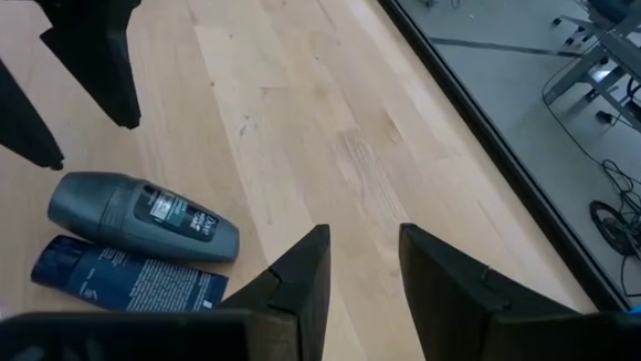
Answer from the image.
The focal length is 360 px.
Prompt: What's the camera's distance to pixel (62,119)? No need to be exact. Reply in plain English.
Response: It's roughly 28 cm from the lens.

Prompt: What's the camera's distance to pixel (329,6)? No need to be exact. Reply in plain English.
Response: It's roughly 51 cm from the lens.

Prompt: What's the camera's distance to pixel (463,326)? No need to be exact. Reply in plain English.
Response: It's roughly 7 cm from the lens.

